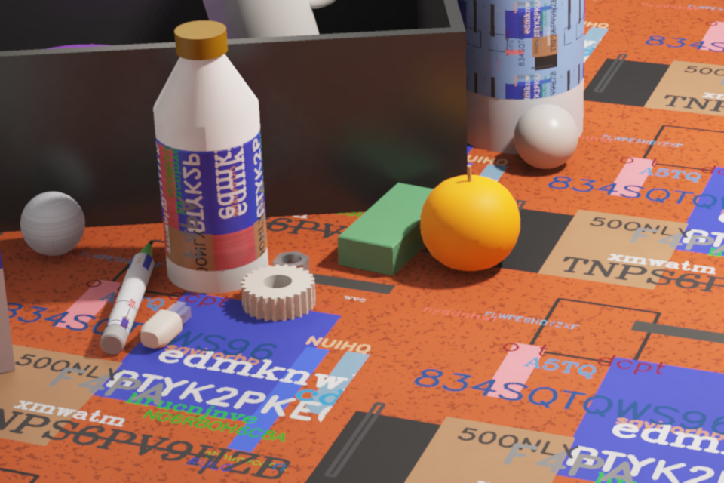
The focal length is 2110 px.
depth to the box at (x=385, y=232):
1.29 m
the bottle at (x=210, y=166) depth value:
1.23 m
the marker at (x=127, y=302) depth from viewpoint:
1.23 m
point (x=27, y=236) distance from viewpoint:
1.30 m
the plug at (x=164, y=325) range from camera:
1.20 m
